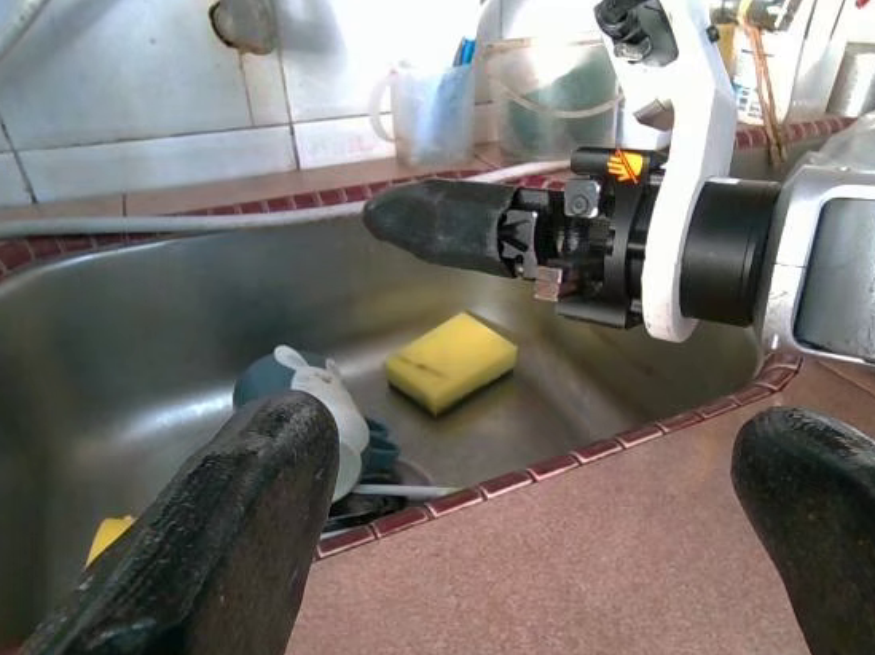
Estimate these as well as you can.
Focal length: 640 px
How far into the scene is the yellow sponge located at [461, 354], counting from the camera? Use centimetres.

54.0 cm

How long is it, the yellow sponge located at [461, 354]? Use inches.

3.8 in

